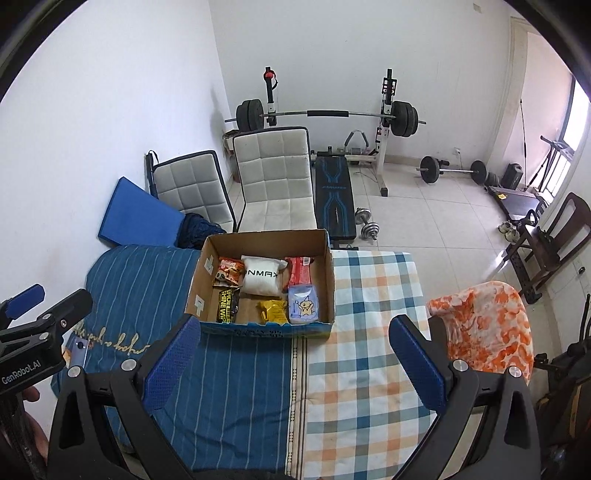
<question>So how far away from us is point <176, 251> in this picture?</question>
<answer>roughly 77.4 cm</answer>
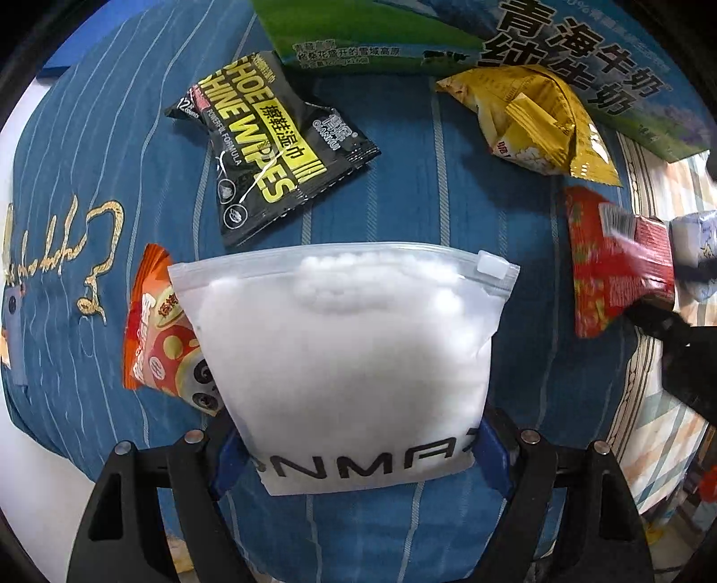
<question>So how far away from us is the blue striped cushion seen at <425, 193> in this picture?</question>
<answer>roughly 14.8 cm</answer>
